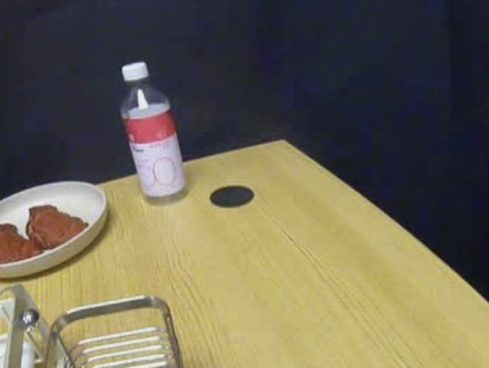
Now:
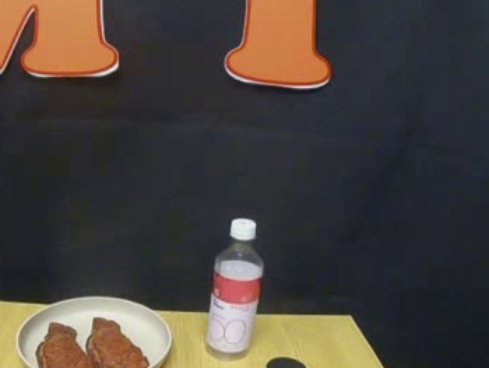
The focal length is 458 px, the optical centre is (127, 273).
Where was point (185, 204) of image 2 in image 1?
[84, 83]
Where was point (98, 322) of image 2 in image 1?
[33, 210]
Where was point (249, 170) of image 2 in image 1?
[134, 34]
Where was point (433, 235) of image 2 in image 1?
[340, 56]
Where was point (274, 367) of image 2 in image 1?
[218, 197]
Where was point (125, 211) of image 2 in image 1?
[27, 110]
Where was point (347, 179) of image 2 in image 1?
[230, 21]
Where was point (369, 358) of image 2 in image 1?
[315, 169]
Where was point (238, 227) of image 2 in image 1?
[129, 71]
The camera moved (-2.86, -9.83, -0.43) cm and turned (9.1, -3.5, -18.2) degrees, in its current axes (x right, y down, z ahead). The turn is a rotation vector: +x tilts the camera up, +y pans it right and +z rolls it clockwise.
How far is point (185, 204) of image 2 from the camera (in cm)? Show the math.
Match in image 1: (84, 83)
Lens distortion: too large to triangulate
Depth by eye: about 66.5 cm
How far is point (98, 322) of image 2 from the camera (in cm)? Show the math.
Match in image 1: (33, 210)
Lens distortion: too large to triangulate
Depth by eye: about 61.1 cm
